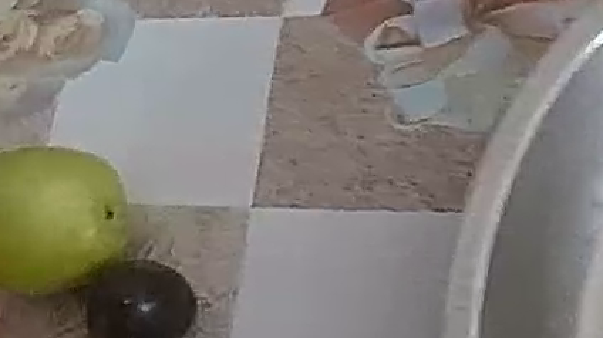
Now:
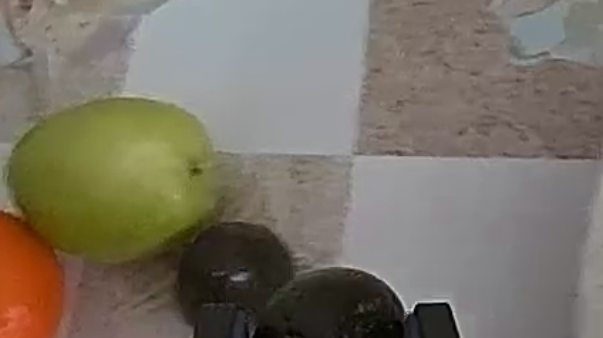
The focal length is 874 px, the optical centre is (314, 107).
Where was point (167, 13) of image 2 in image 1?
[89, 78]
